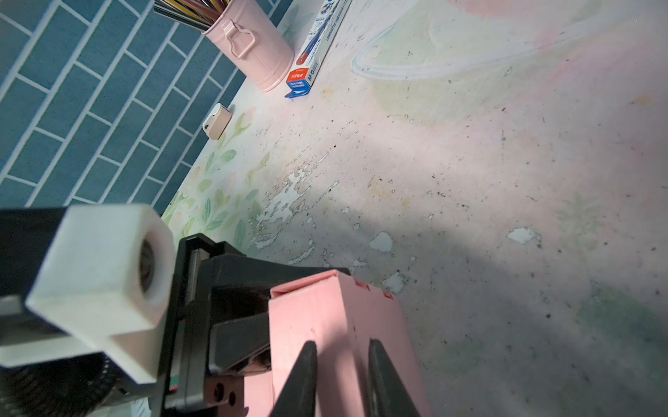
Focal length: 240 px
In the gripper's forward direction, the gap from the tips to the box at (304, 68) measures 355 millimetres.
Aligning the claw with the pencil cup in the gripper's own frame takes 139 millimetres left and 159 millimetres up.
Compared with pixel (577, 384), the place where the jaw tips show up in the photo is higher.
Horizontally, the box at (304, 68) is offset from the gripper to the left.
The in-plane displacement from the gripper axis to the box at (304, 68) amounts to 48 millimetres left and 117 millimetres up.
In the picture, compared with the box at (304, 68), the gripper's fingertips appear lower.
